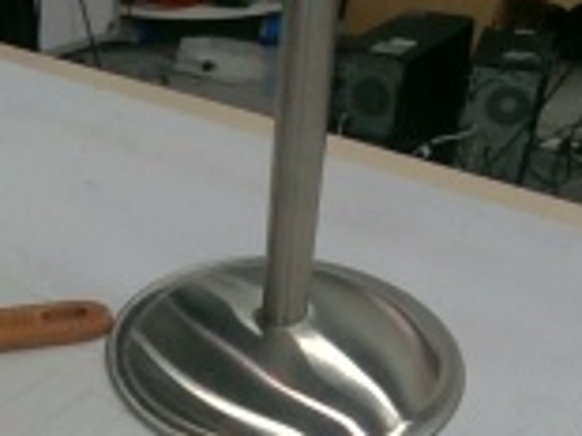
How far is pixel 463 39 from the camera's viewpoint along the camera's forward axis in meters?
2.00

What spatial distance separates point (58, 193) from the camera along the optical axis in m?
0.47

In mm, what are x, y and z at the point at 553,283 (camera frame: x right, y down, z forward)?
(121, 32, 415)

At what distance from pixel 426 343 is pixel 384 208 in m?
0.14

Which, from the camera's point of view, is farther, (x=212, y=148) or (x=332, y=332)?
(x=212, y=148)

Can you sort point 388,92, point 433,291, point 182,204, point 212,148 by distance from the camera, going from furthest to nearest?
1. point 388,92
2. point 212,148
3. point 182,204
4. point 433,291

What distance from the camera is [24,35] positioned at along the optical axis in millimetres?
1557

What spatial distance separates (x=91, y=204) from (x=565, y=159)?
193.6 cm

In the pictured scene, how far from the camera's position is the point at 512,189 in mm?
508

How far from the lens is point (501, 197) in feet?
1.64

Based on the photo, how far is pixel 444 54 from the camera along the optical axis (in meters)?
1.93

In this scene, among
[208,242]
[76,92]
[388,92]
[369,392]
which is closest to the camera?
[369,392]

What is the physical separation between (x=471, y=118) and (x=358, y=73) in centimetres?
26.0

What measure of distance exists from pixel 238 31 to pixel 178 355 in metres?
3.04

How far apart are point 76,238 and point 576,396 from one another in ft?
0.81

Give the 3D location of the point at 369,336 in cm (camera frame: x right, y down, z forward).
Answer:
(3.2, 5.0, 35.2)

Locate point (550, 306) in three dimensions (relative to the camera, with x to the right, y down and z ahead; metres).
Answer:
(0.115, 0.041, 0.396)

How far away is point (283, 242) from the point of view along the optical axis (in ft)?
1.04

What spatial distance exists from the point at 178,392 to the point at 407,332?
10.4 cm

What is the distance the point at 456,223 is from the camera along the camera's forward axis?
1.523 ft

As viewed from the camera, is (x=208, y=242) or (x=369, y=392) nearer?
(x=369, y=392)

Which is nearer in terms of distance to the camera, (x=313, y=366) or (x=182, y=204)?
(x=313, y=366)

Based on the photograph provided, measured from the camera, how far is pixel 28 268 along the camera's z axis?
0.39 metres
